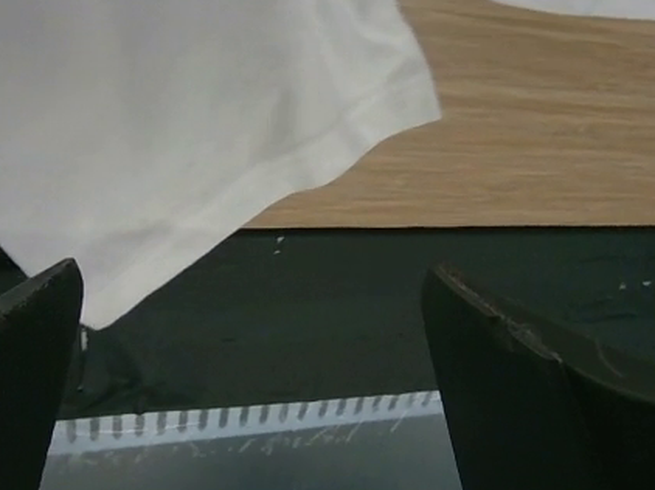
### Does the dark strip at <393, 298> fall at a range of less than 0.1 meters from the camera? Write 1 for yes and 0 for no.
0

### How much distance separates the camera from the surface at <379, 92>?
250 millimeters

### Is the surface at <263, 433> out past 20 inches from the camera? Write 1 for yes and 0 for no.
0

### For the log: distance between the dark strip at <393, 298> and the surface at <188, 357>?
106 millimeters

